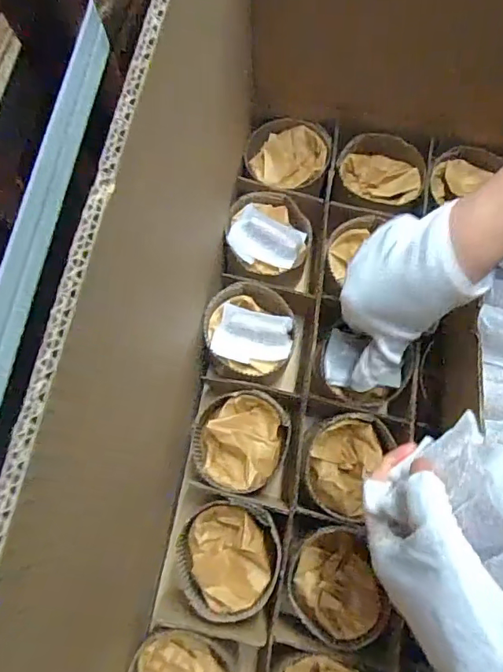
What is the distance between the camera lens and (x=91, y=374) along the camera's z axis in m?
0.501

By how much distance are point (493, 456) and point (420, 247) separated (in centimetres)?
14.1

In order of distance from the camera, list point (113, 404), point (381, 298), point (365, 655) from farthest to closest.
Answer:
point (113, 404) → point (365, 655) → point (381, 298)

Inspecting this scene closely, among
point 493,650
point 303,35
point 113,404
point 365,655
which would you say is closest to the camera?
point 493,650

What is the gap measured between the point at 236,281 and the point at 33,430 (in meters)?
0.315

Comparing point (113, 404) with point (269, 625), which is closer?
point (269, 625)

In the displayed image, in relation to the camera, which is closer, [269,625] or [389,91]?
[269,625]

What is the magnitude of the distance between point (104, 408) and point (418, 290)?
332 millimetres

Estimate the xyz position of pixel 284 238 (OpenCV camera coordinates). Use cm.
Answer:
(3.2, -9.5, 48.2)

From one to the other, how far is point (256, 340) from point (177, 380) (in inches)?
4.77

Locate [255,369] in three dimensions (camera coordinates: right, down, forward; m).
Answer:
(0.004, 0.030, 0.450)

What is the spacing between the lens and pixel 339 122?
51.3cm

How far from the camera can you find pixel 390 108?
48.6 centimetres

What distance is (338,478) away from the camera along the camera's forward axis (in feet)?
1.412

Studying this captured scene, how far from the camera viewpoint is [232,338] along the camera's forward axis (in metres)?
0.456

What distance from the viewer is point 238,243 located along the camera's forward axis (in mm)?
481

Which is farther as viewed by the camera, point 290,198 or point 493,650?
point 290,198

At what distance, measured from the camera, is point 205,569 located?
41.1 centimetres

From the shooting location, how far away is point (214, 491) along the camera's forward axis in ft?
1.357

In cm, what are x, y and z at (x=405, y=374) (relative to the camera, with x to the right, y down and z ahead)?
(13.7, 3.4, 43.8)

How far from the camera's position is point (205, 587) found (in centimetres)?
40.4

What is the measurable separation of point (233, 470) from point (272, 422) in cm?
5.4

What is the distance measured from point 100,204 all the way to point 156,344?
1.123 feet
